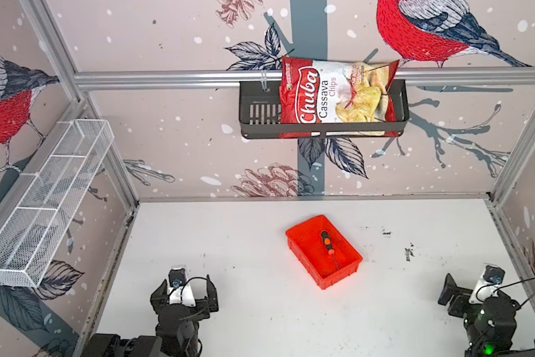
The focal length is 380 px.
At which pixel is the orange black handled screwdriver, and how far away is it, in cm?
(326, 238), 109.8 cm
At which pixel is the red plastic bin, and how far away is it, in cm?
(305, 242), 108.8 cm
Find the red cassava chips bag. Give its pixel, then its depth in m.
(313, 90), 0.891 m
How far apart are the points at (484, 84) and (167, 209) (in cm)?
99.4
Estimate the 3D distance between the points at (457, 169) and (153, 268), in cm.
96.1
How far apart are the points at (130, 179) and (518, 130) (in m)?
1.17
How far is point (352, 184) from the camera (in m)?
1.24
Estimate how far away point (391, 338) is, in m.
0.93
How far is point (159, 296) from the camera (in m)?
0.83
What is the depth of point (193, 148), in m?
1.14
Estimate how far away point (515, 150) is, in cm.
113.3
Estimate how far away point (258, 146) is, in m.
1.14
